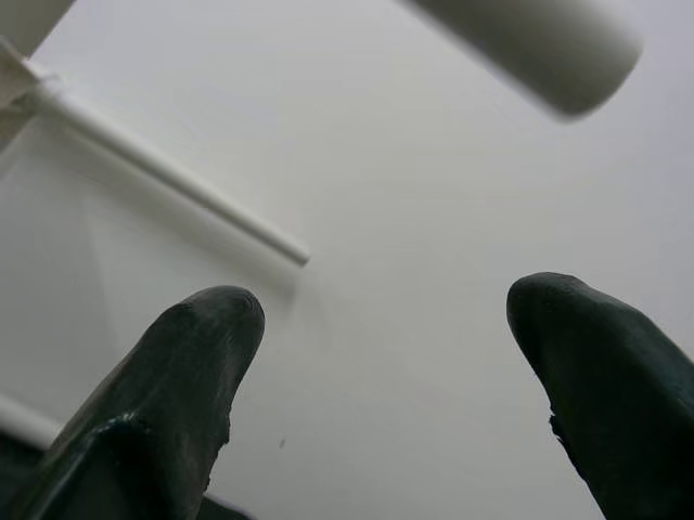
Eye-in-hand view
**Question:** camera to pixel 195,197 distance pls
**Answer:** 53.9cm

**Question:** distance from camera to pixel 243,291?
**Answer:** 9.6cm

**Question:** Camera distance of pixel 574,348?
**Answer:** 7.9cm

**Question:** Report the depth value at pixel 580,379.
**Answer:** 7.6cm

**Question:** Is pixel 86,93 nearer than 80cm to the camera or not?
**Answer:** yep

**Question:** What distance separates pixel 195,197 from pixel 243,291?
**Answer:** 48.0cm

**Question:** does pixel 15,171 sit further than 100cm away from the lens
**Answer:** nope

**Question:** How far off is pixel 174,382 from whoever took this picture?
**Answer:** 6.2cm

